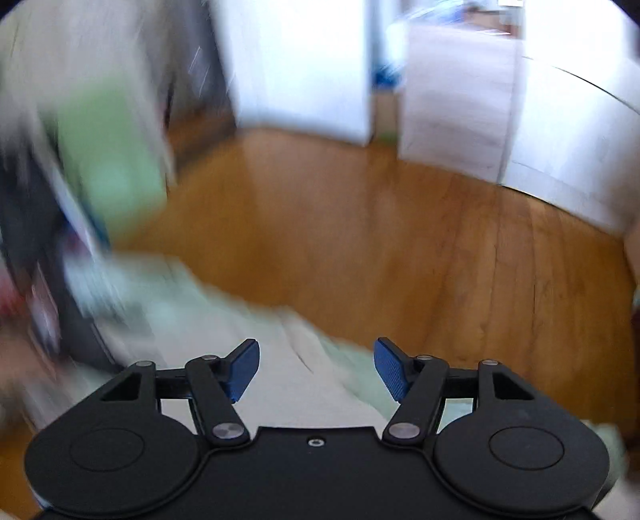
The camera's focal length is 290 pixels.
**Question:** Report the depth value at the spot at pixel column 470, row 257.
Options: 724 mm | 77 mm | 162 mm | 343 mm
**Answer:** 724 mm

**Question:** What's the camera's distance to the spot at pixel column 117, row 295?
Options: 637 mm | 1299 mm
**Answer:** 637 mm

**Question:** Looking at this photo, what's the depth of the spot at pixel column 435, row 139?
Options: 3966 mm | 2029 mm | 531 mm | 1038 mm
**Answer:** 1038 mm

